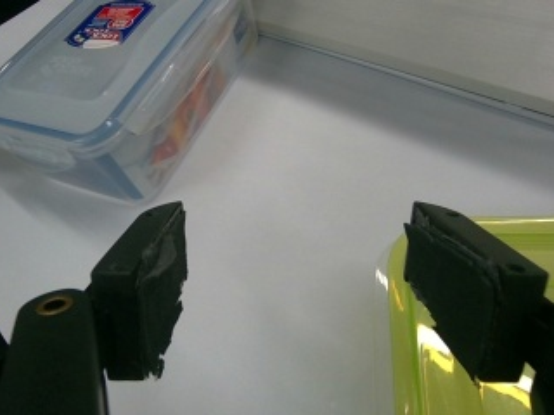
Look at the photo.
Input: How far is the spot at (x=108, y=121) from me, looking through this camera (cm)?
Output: roughly 19.2 cm
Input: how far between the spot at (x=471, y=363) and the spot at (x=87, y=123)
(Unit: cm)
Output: roughly 19.4 cm
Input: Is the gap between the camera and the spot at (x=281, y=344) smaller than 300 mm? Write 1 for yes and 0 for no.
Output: 1
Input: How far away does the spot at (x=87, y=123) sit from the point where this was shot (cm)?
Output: roughly 19.1 cm
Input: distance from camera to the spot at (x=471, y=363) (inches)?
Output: roughly 3.0 in
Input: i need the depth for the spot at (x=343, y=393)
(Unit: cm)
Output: roughly 16.5 cm
